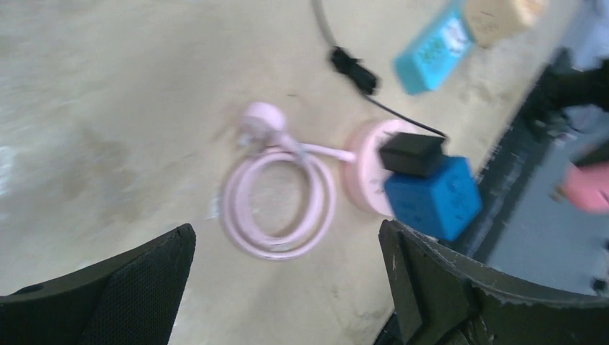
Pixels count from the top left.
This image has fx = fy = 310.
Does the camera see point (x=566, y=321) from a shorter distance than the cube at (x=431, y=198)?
Yes.
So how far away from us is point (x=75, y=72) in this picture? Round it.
Around 20 cm.
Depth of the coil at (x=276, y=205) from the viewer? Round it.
Around 28 cm.
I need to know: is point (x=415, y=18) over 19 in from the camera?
No.
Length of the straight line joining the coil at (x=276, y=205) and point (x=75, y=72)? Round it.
Around 18 cm.
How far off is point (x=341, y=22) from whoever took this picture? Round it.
Around 31 cm.
